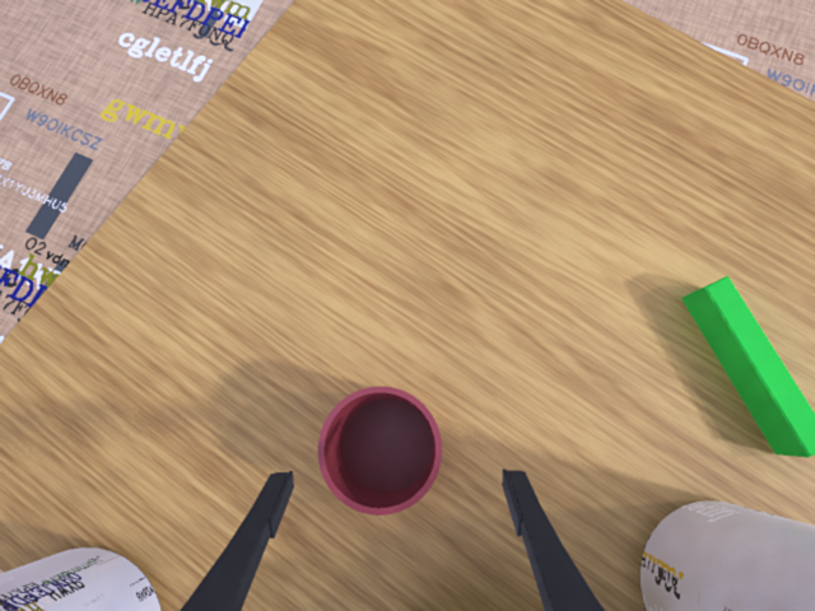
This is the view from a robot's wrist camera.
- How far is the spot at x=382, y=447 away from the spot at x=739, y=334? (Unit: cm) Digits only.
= 16.2
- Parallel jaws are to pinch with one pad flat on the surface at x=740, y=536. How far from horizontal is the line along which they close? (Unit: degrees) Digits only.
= 0
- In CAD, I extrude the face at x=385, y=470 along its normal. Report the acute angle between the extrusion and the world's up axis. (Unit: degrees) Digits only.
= 0
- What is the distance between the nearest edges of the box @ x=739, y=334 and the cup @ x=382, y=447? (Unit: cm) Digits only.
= 13.2
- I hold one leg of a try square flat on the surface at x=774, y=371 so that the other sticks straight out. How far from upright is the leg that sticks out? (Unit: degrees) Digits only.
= 0
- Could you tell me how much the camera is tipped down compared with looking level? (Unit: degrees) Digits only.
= 77
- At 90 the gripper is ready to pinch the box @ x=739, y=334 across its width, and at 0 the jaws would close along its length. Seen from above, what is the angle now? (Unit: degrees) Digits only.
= 66
